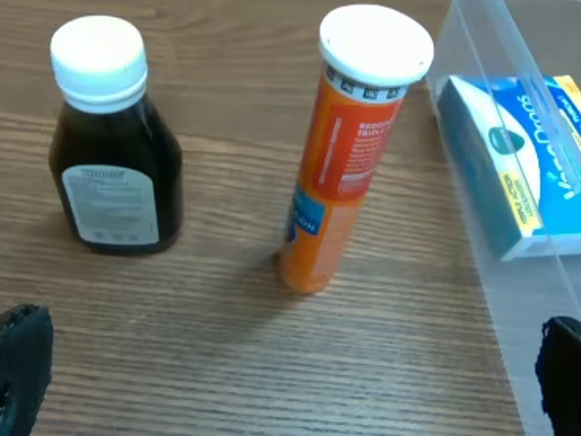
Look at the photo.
Input: In this image, is the brown bottle narrower than 3 centimetres? True or false?
Output: false
Input: Exceeds 2.1 centimetres in width: the white cap near (377,46)? True or false?
Output: true
Input: Okay, the brown bottle versus the white cap near (377,46): which one's closer to the camera?
Output: the white cap
Input: Tell me how far it is between the container near (572,10) and the brown bottle near (115,151). Spell it out.
Output: thirty-one centimetres
